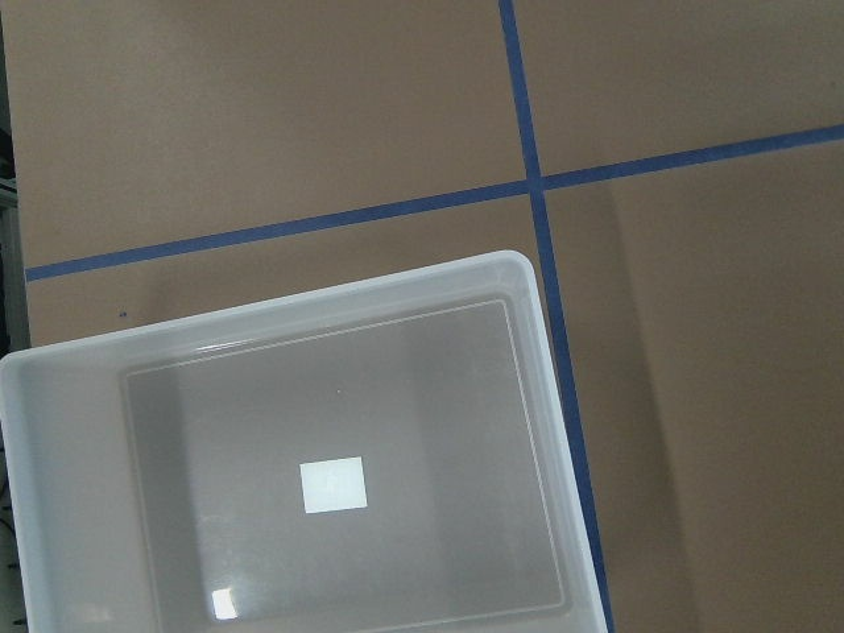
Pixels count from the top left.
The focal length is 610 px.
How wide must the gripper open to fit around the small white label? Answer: 0.045 m
